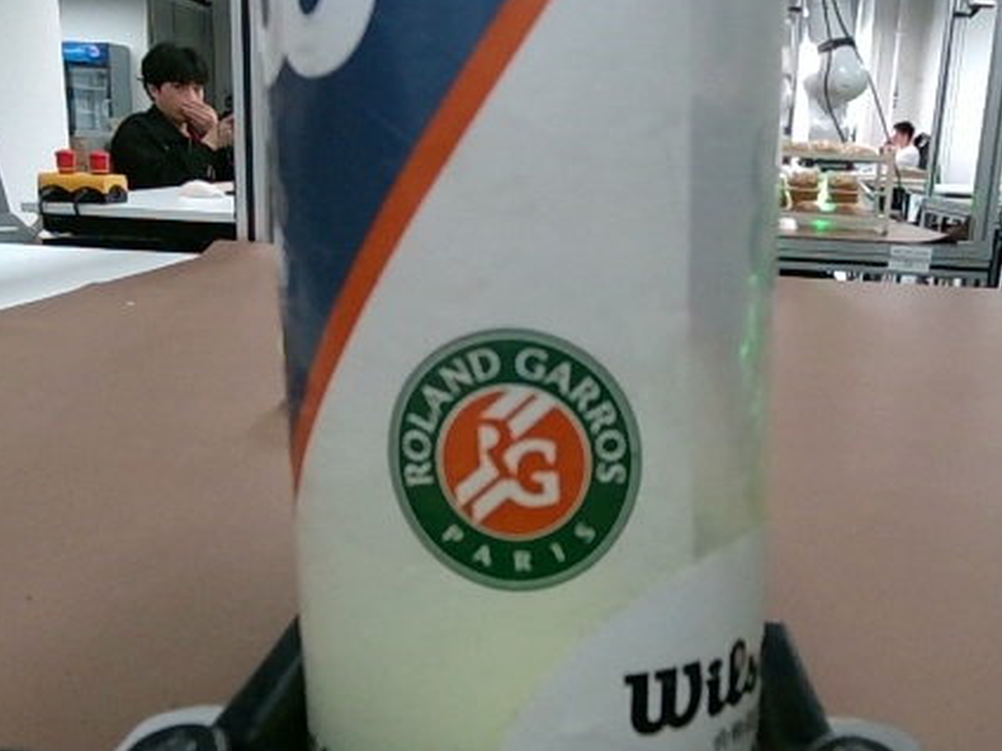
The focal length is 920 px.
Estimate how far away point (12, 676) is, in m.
0.26
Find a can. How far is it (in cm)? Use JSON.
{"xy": [521, 10], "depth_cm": 9.6}
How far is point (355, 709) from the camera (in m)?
0.11
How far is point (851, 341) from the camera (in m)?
0.79
